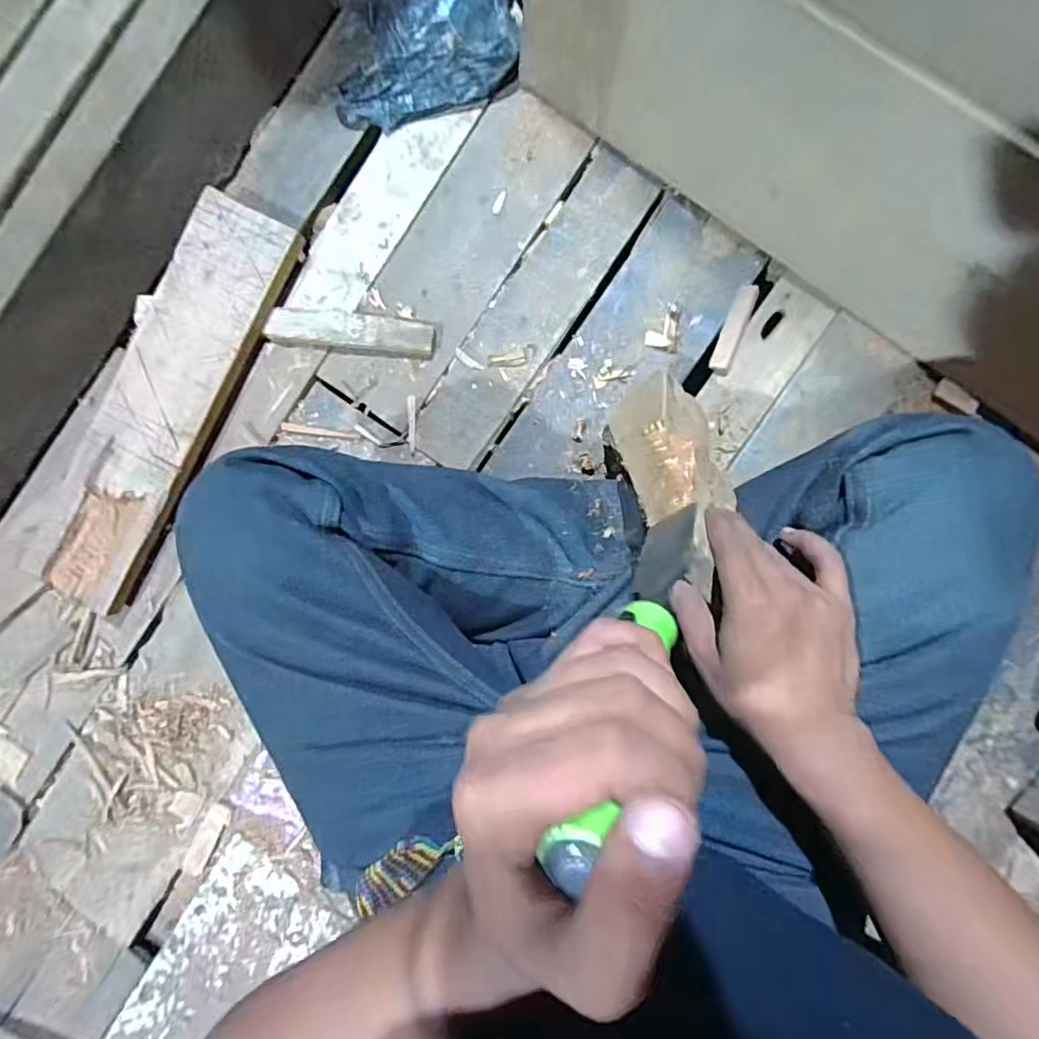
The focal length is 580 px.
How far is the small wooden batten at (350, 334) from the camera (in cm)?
65.8
